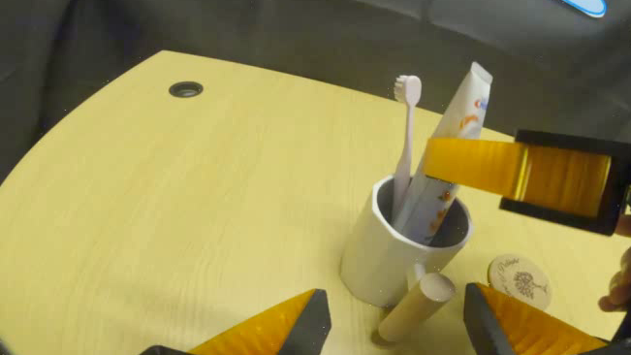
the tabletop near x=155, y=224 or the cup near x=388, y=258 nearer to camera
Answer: The cup, it seems.
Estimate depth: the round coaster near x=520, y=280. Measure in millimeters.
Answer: It's roughly 259 millimeters from the lens.
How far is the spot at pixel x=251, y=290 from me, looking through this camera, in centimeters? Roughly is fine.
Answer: It's about 22 centimeters away.
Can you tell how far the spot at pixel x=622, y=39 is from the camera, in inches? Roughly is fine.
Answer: Maybe 13 inches.
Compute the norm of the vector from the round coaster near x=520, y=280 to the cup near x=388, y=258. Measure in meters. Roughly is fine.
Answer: They're about 0.19 meters apart.
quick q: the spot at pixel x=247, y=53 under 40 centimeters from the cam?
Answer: no
